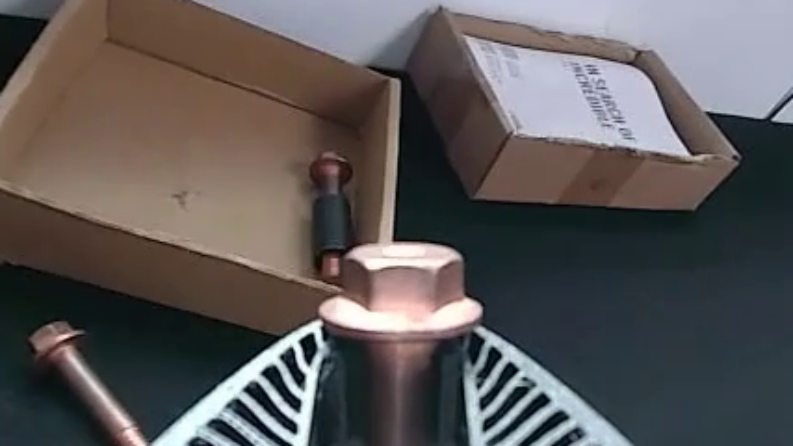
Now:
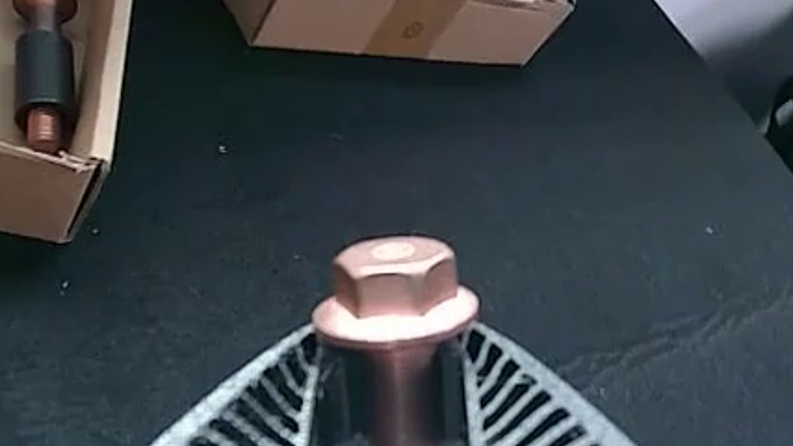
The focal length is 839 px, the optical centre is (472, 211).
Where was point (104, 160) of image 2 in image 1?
hidden
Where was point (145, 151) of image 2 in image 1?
hidden
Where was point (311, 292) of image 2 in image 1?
hidden
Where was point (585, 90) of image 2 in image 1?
[751, 231]
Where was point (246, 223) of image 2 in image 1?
hidden
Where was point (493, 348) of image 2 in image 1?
on the gripper
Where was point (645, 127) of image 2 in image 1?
out of view
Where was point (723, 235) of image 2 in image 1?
out of view
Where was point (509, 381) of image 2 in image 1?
on the gripper
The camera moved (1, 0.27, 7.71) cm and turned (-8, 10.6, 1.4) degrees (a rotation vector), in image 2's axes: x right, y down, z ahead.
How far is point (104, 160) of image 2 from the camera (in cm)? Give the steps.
Match in image 1: hidden, so can't triangulate
Depth ≈ 23.5 cm
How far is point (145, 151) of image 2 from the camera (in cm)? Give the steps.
Match in image 1: hidden, so can't triangulate
Depth ≈ 29.7 cm
